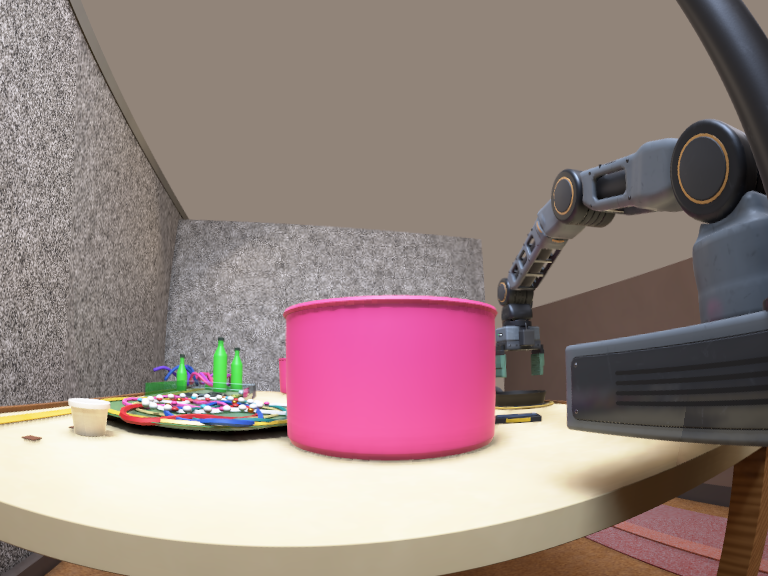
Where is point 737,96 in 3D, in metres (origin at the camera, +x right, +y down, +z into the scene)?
(0.229, -0.124, 0.161)

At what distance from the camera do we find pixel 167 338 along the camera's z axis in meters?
2.85

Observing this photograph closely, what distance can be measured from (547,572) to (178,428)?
4.834 feet

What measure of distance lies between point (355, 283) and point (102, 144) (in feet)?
7.34

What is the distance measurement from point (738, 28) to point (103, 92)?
85.94 inches

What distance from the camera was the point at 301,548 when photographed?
22.9cm

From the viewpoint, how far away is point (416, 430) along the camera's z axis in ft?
1.67

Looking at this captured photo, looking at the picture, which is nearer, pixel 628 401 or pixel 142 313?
pixel 628 401

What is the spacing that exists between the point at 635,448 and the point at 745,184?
0.37 meters

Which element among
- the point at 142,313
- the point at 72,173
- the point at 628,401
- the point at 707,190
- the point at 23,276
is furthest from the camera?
the point at 142,313

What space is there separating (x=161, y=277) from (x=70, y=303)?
4.511 ft

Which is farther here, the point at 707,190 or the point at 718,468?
the point at 718,468

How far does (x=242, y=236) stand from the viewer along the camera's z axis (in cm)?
316.7

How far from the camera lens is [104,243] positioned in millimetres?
1703

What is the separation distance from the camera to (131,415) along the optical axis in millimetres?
573

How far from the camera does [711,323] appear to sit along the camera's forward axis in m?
0.19

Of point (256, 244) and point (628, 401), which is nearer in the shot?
point (628, 401)

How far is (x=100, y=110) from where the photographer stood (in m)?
1.43

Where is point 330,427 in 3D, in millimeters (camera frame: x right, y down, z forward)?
(-75, 196, 529)

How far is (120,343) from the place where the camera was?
195.1 cm

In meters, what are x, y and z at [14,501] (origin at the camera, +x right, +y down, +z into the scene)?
(-0.292, 0.169, 0.181)

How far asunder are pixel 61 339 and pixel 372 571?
1.74m

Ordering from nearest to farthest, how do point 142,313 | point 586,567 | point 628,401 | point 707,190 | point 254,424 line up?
point 628,401, point 707,190, point 254,424, point 586,567, point 142,313
